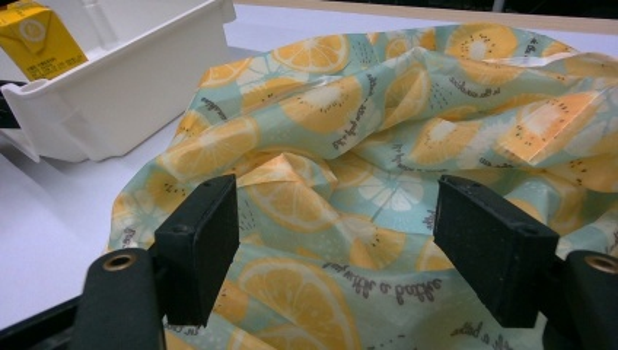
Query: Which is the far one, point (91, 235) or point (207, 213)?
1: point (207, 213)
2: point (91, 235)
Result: 2: point (91, 235)
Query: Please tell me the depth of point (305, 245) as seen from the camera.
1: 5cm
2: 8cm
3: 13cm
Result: 3: 13cm
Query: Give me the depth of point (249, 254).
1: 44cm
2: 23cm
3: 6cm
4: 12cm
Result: 4: 12cm
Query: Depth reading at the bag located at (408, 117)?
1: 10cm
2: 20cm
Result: 2: 20cm
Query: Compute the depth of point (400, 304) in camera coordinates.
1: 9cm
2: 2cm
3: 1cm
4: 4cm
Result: 1: 9cm
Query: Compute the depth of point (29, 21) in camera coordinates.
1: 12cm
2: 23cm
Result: 2: 23cm
